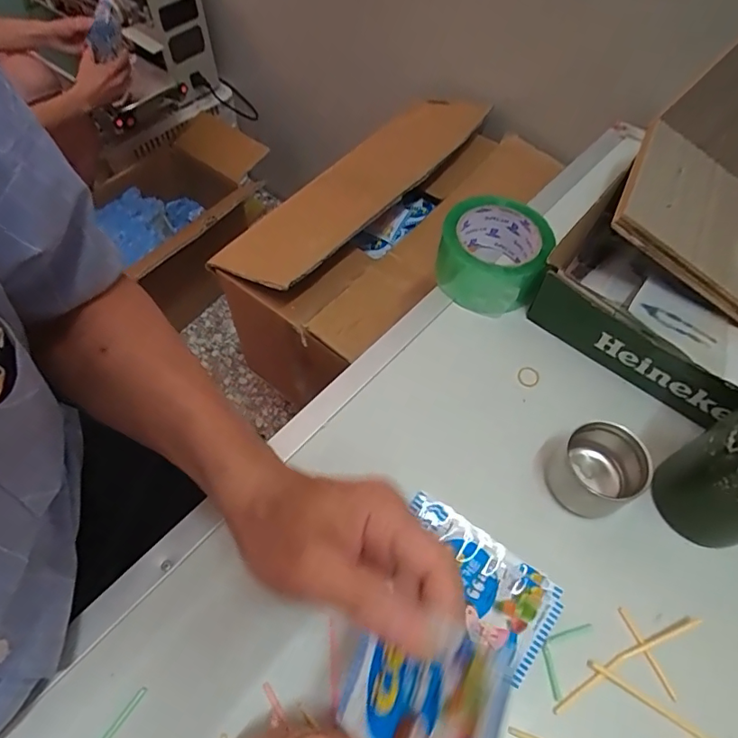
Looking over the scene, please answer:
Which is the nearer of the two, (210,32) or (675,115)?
(675,115)

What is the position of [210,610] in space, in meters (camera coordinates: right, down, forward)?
(-0.111, 0.169, 0.353)

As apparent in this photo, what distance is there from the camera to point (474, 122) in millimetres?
815

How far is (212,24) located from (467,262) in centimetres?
112.6

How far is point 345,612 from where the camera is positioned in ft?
0.76

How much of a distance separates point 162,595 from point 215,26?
4.247 ft

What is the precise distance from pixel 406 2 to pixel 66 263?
2.247 feet

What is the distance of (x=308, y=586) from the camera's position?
236 mm

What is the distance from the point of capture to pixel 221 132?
1280 mm

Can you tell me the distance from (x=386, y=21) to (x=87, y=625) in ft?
2.92

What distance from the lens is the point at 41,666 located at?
11.51 inches

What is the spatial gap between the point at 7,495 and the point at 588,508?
370 millimetres

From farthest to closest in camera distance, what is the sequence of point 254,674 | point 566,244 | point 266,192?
point 266,192
point 566,244
point 254,674

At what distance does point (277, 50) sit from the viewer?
1106 millimetres

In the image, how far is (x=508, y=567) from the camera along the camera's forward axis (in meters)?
0.36

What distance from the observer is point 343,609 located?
9.15 inches

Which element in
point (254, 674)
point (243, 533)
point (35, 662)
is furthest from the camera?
point (254, 674)

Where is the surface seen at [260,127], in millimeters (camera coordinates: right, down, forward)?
(-284, -629, 1313)

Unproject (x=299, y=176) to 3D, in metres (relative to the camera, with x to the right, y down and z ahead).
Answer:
(-0.187, -0.523, 1.366)

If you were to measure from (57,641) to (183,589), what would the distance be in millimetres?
78

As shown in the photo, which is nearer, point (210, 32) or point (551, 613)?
point (551, 613)

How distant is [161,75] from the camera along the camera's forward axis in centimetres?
112.7

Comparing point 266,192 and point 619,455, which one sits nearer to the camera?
point 619,455
